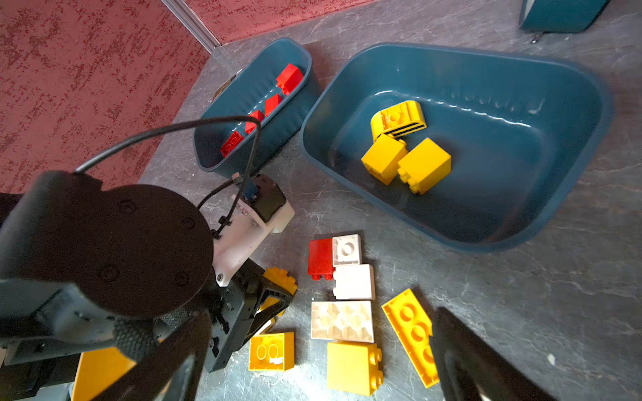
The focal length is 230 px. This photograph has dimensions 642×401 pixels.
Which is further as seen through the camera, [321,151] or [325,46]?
[325,46]

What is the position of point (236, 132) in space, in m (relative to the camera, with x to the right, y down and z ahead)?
(-0.153, -0.110, 0.432)

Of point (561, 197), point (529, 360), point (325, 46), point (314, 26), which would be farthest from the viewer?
point (314, 26)

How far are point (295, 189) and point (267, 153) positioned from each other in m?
0.085

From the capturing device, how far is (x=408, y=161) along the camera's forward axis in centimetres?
23.4

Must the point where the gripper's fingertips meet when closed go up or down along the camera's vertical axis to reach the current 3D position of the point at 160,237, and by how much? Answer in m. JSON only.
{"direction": "up", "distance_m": 0.031}

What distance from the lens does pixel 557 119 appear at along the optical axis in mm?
193

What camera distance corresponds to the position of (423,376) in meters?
0.184

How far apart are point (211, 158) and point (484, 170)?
40.8cm

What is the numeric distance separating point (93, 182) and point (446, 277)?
25.8 cm

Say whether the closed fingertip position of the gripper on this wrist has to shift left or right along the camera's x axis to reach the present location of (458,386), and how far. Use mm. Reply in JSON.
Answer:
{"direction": "right", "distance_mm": 48}

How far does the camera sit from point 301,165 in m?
0.354

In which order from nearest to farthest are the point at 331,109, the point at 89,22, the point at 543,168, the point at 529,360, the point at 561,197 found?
the point at 561,197 → the point at 529,360 → the point at 543,168 → the point at 331,109 → the point at 89,22

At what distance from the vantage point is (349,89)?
306 millimetres

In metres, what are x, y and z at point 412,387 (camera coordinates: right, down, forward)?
(0.082, 0.156, 0.194)

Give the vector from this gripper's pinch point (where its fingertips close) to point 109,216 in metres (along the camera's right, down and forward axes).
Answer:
(-0.088, -0.041, 0.002)

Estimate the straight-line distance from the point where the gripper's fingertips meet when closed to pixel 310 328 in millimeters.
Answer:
184

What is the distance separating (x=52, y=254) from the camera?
0.263 feet

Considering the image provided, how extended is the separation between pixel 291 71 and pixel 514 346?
43.9cm

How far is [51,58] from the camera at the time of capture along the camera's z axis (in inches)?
19.80

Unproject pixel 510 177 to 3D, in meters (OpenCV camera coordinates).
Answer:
(0.183, -0.015, 0.212)

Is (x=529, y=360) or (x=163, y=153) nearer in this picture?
(x=529, y=360)

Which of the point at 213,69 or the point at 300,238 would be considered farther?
the point at 213,69

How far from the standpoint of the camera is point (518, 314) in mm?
179

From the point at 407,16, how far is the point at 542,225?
0.361m

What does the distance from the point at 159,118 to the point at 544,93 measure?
0.846 meters

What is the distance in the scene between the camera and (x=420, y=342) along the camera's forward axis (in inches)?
7.58
